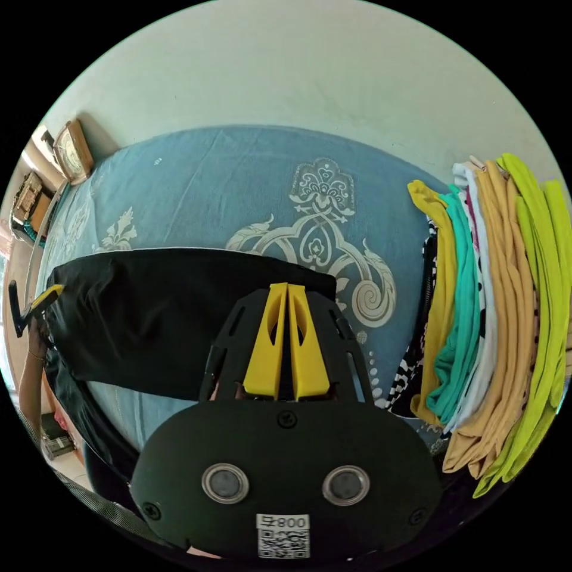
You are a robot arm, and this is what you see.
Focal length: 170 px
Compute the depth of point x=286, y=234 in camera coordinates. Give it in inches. 7.8 in
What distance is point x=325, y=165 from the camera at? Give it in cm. 21.7 cm
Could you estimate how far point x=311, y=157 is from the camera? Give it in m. 0.220 m
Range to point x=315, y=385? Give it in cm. 6.1 cm
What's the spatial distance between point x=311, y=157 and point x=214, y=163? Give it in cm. 16.2 cm
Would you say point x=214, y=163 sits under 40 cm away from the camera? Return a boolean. true
